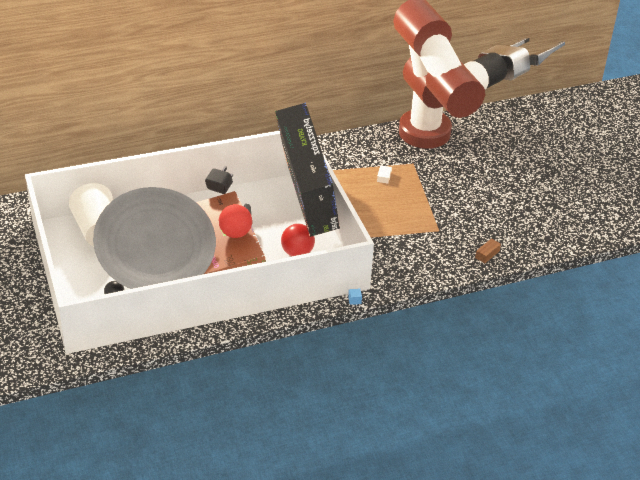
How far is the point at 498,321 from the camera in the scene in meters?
3.292

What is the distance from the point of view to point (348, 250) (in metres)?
2.270

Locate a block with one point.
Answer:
(488,250)

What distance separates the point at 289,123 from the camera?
2327 millimetres

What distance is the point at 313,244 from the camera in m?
2.395

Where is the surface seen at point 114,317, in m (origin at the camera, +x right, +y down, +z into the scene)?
(-0.376, 0.142, 2.181)

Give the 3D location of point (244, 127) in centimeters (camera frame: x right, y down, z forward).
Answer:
(-18.8, -28.0, 297.3)

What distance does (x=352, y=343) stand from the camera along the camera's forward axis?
3.208m

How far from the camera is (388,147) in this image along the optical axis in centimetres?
271.7

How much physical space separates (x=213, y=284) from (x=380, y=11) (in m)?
0.997

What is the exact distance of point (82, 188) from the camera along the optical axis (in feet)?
7.951

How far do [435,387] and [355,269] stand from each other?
2.902 feet

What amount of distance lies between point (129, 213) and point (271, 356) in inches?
37.21

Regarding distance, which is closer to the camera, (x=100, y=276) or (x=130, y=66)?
(x=100, y=276)

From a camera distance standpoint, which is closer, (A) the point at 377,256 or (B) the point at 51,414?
(A) the point at 377,256

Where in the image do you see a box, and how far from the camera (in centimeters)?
(308, 169), 226.7 centimeters

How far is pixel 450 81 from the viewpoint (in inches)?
97.81

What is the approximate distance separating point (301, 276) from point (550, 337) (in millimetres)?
1198

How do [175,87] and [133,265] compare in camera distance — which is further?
[175,87]
